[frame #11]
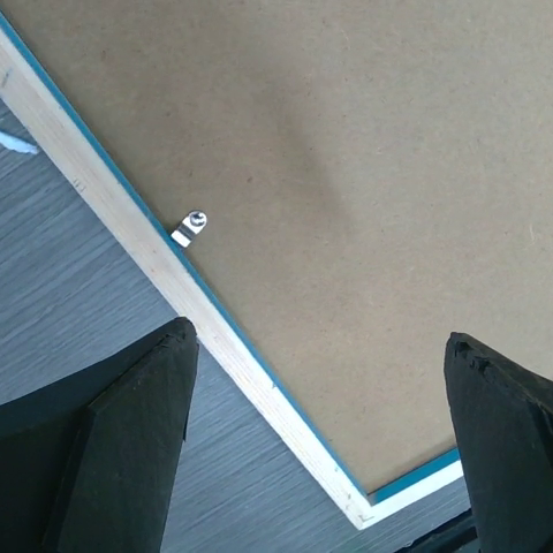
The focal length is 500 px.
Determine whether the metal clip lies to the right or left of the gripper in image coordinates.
left
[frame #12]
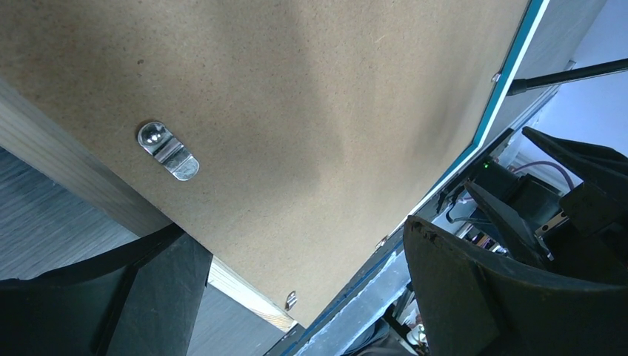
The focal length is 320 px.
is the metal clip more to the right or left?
left
